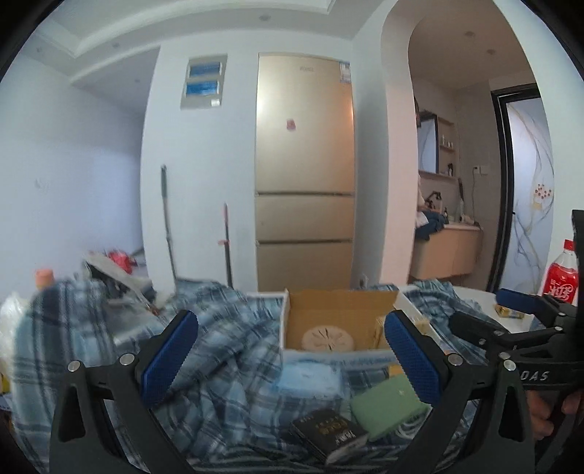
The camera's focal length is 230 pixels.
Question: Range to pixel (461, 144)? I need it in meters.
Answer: It's about 1.613 m away.

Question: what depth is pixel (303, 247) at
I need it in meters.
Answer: It's about 1.162 m away.

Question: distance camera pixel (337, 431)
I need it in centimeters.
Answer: It's roughly 14.9 cm from the lens.

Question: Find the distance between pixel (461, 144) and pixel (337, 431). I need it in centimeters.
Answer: Close to 253.8 cm.

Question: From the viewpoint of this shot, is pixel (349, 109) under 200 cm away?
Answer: Yes

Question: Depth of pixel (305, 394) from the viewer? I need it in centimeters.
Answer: Pixel (305, 394) sits about 21.6 cm away.

